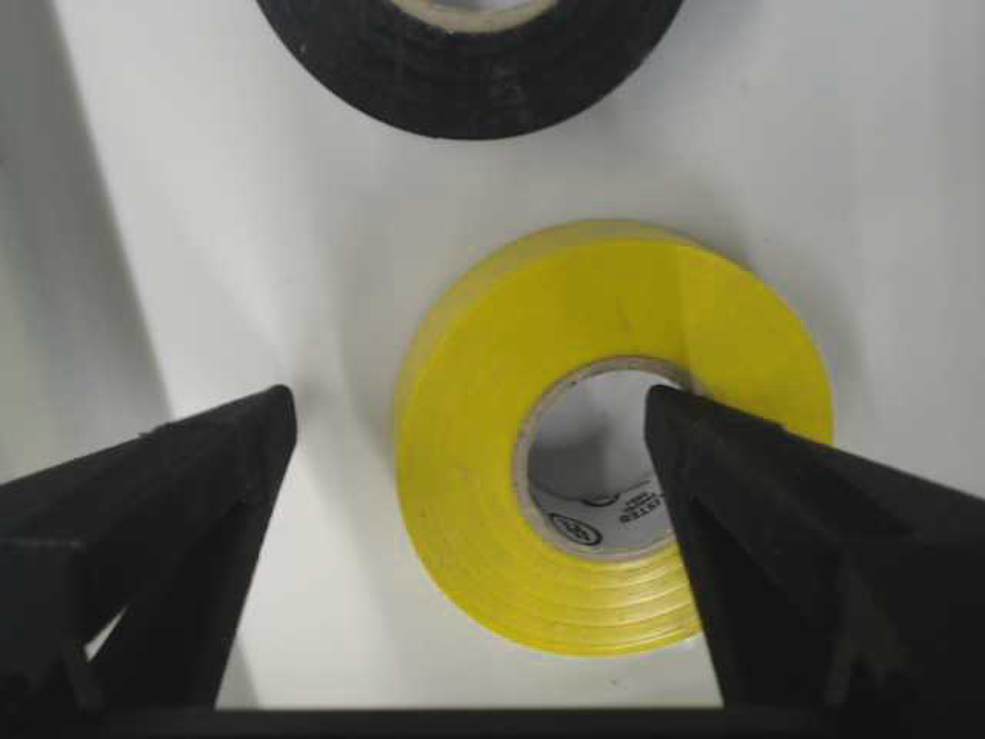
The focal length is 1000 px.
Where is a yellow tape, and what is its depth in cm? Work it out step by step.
Location: (464, 479)
Opposite edges: (465, 612), (715, 255)
Apparent size = √((715 − 465)² + (612 − 255)²) = 436 px
True size ≈ 7.2 cm
Distance from the camera = focal length × true size / apparent size = 1000 × 7.2 / 436 = 16.5 cm
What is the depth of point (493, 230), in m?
0.168
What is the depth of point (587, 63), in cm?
14.3
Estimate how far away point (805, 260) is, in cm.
17.5
